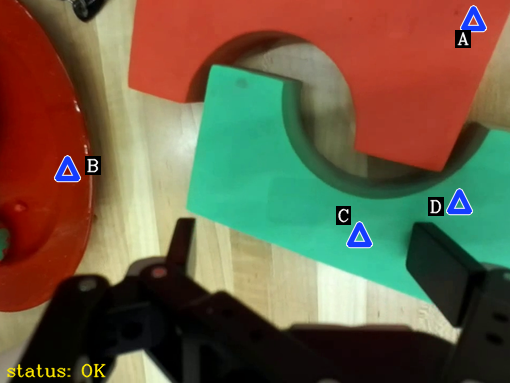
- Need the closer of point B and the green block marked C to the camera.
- Looks like the green block marked C.
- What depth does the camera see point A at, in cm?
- I'd estimate 14.2 cm.
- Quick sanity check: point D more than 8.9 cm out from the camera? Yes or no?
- Yes.
